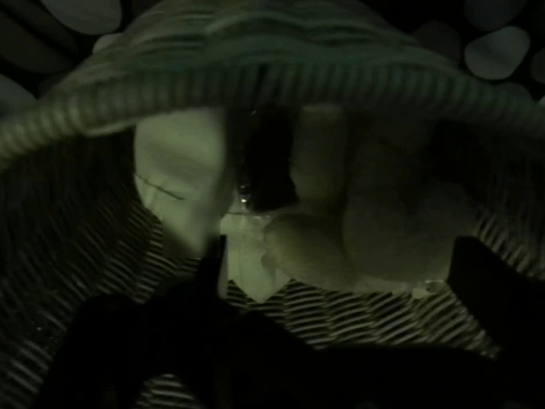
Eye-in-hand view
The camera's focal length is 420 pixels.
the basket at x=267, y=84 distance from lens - 84 mm
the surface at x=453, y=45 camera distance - 322 mm
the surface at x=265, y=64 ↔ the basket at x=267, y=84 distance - 4 mm
